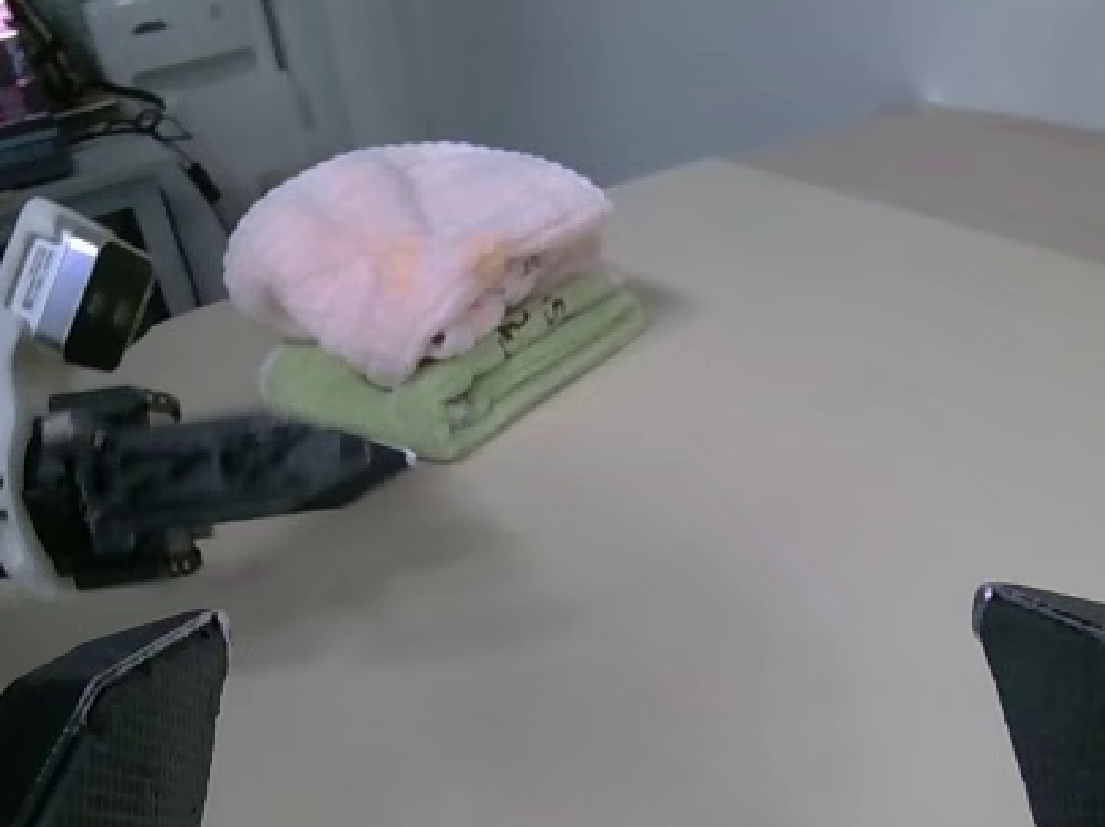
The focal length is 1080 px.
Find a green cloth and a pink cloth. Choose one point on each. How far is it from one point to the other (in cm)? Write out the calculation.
Green cloth: pixel (439, 414), depth ~ 46.6 cm
Pink cloth: pixel (390, 257), depth ~ 47.0 cm
Offset across the image ~ 7.3 cm
Depth offset = 47.0 - 46.6 = 0.4 cm
Total distance = sqrt(offset across the image**2 + depth offset**2) = sqrt(7.3**2 + 0.4**2) = 7.3 cm
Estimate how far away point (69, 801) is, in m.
0.07
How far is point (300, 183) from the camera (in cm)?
50.1
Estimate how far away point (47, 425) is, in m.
0.33
